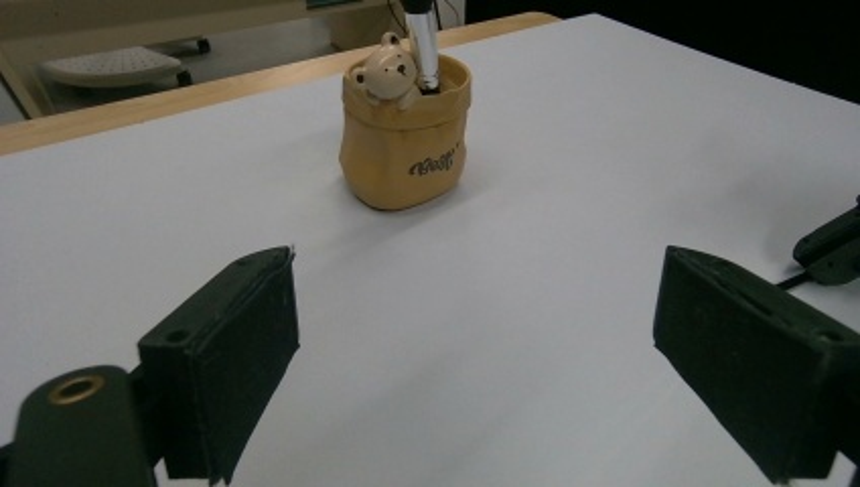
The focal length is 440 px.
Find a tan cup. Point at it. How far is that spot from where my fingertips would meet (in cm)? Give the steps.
Where the fingertips would meet: pixel (468, 272), depth ≈ 11.4 cm
Tan cup: pixel (406, 143), depth ≈ 25.6 cm
Forward = object depth − fingertip depth = 25.6 − 11.4 = 14.2 cm
Right of the fingertips ≈ -2.4 cm
Down from the fingertips ≈ -6.6 cm
Straight-line distance = √(forward² + right² + down²) = √(14.2² + (-2.4)² + (-6.6)²) = 15.8 cm
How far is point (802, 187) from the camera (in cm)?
33.7
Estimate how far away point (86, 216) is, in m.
0.274
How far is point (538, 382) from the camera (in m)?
0.207
